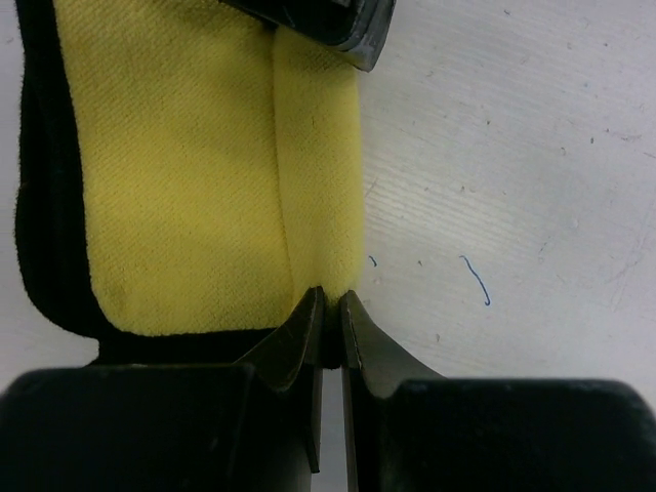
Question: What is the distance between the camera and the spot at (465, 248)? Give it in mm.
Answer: 170

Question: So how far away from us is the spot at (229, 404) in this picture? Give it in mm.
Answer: 32

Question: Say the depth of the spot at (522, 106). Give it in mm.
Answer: 171

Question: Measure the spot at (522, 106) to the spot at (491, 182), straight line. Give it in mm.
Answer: 36

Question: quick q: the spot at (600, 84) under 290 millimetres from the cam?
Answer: Yes

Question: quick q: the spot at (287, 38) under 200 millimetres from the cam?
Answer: Yes

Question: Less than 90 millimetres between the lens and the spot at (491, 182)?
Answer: No

